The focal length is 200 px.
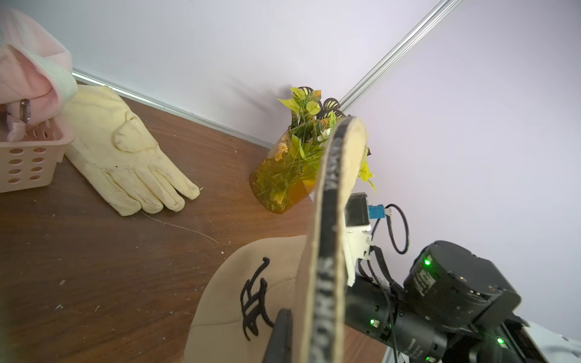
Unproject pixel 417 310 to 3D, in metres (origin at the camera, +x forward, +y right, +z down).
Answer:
(0.196, 0.121, 0.101)

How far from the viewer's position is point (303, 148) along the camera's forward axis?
47.0 cm

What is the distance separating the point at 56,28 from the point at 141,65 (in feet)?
0.35

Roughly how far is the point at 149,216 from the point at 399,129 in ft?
2.23

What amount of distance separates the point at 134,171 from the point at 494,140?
2.562ft

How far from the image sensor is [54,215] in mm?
237

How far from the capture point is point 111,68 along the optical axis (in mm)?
377

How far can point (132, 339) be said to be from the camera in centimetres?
23.1

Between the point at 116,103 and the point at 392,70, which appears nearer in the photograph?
the point at 116,103

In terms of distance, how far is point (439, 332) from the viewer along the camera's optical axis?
0.19 m

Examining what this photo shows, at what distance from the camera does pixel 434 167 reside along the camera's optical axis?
0.58 meters

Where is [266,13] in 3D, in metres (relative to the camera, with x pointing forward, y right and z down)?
(0.407, -0.049, -0.343)

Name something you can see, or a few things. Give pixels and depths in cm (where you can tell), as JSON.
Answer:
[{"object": "pink perforated basket", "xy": [24, 160]}, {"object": "baseball cap", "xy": [226, 298]}, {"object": "wooden table", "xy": [110, 252], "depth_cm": 25.7}, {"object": "brim", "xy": [344, 163]}, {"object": "cream glove", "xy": [126, 150], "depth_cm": 32.9}]

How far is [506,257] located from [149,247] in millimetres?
749

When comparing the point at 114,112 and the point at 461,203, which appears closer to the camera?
the point at 114,112

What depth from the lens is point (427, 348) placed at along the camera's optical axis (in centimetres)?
19.7

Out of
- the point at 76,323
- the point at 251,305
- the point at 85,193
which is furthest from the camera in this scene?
the point at 85,193

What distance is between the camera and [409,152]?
0.61 m
